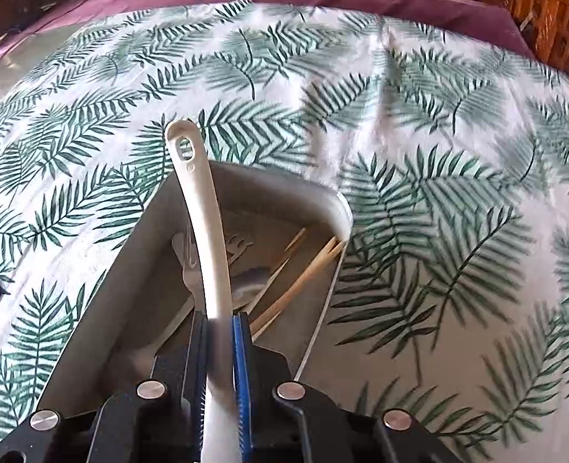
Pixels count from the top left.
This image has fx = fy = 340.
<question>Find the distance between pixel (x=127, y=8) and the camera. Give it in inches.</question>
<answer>33.5</answer>
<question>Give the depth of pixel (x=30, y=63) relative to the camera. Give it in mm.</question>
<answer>491</answer>
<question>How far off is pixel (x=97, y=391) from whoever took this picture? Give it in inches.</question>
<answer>7.0</answer>
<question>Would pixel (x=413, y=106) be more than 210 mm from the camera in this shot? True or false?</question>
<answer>true</answer>
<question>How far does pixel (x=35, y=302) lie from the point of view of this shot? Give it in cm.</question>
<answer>22.3</answer>
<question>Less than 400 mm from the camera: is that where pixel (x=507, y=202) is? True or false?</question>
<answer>true</answer>
